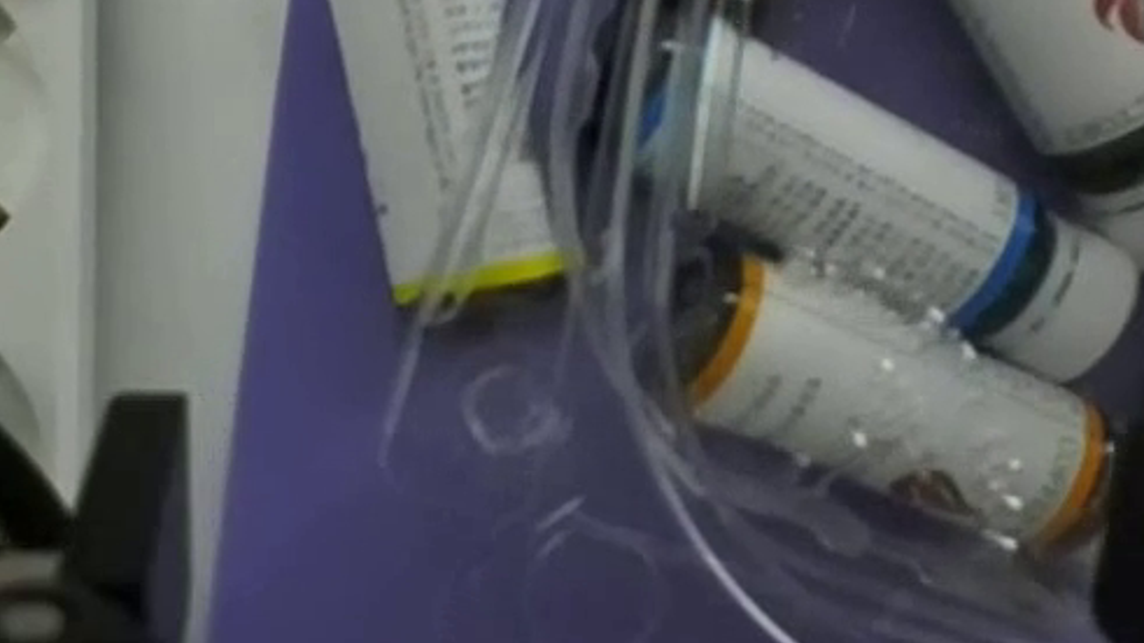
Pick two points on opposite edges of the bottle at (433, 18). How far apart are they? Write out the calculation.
True size ≈ 2.3 cm
Endpoints: (337, 39), (504, 4)
Size in pixels = √((504 - 337)² + (39 - 4)²) = 171 px
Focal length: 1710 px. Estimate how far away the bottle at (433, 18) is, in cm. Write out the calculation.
Distance from the camera = focal length · true size / size in pixels = 1710 · 2.3 / 171 = 23.0 cm
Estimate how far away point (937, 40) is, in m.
0.26
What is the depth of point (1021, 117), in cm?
24.5
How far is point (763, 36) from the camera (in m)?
0.25
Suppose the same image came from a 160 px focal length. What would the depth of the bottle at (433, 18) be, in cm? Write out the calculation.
Distance from the camera = focal length · true size / size in pixels = 160 · 2.3 / 171 = 2.2 cm
